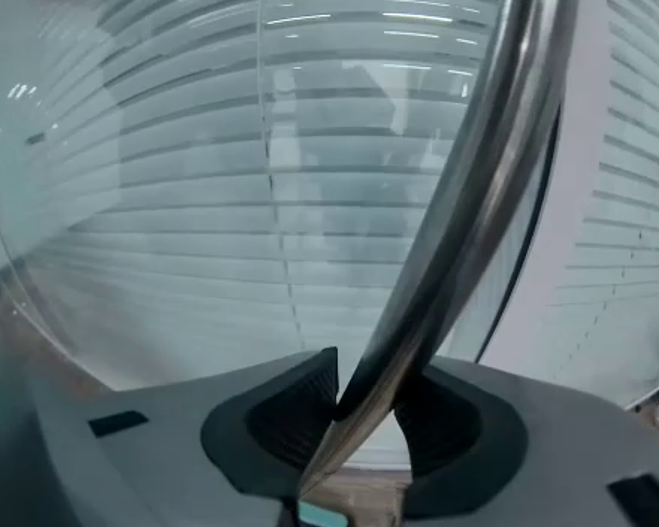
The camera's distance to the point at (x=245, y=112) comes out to 0.147 m.
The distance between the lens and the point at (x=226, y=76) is 0.133 m.
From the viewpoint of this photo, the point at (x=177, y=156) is 0.172 m away.
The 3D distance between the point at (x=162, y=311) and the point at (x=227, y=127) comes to 0.265 m.
